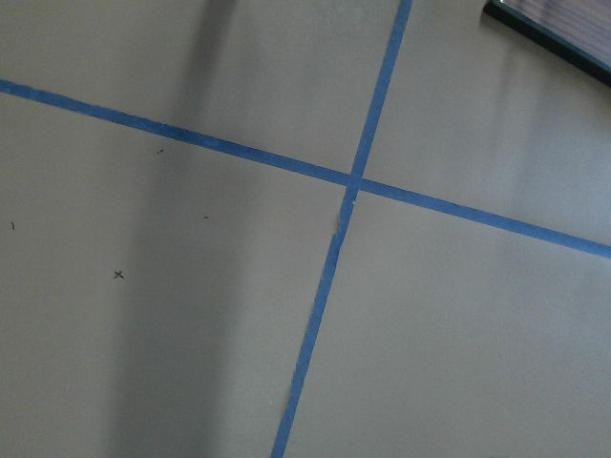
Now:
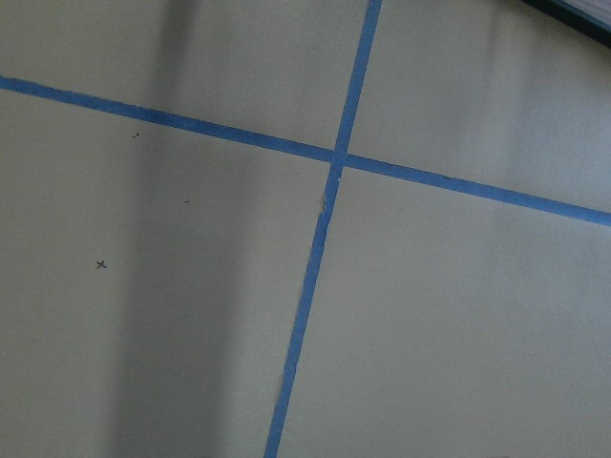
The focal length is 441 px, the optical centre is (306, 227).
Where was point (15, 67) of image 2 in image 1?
[46, 79]
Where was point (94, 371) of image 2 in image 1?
[107, 377]
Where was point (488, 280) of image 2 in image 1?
[491, 305]
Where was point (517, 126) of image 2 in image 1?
[525, 160]
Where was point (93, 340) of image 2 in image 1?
[108, 347]
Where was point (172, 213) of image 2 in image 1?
[191, 227]
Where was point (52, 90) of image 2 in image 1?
[80, 103]
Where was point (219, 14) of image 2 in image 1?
[246, 39]
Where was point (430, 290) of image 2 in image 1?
[435, 312]
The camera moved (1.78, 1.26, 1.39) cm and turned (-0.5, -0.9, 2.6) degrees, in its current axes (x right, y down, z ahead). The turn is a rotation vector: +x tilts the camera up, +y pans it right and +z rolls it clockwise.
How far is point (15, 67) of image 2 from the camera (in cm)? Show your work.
Match in image 1: (46, 79)
Lens distortion: small
Corrected for the turn = (46, 79) rotated by (0.5, 0.9, -2.6) degrees = (48, 88)
Shift in x = 48 − 15 = 33 px
Pixels from centre = 48 − 306 = -258 px
Depth = (focal length × move right − pixels from centre × move ahead) / shift = (441 × 1.78 − (-258) × 1.39) / 33 = (784.98 − (-358.62)) / 33 = 1143.6 / 33 = 34.7 cm
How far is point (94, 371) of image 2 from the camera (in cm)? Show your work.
Match in image 1: (107, 377)
Lens distortion: small
Corrected for the turn = (107, 377) rotated by (0.5, 0.9, -2.6) degrees = (123, 380)
Shift in x = 123 − 94 = 29 px
Pixels from centre = 123 − 306 = -183 px
Depth = (focal length × move right − pixels from centre × move ahead) / shift = (441 × 1.78 − (-183) × 1.39) / 29 = (784.98 − (-254.37)) / 29 = 1039.35 / 29 = 35.8 cm
